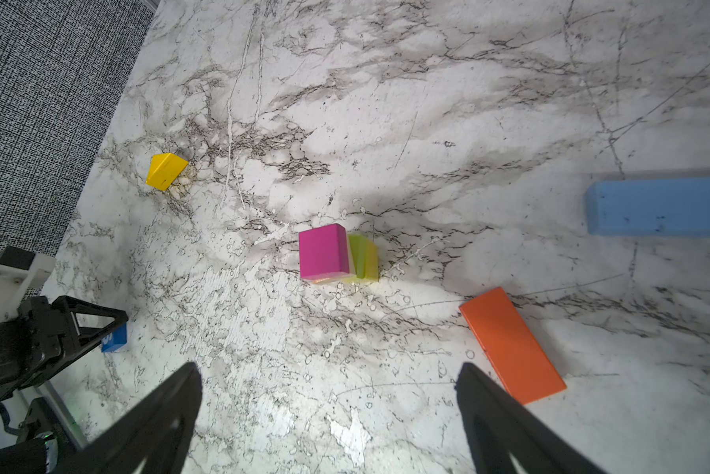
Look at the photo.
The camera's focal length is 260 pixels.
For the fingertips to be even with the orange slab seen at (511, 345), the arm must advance 0.05 m.
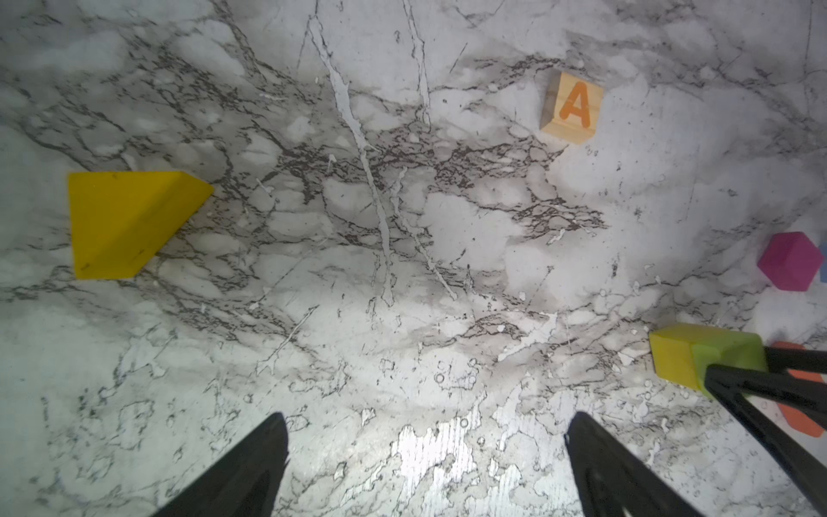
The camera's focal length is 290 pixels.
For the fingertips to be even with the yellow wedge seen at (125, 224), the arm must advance 0.06 m.
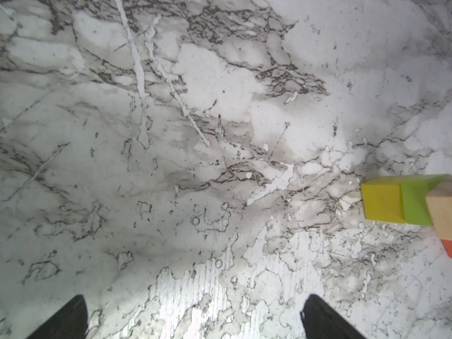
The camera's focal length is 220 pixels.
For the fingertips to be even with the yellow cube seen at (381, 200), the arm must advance 0.09 m.
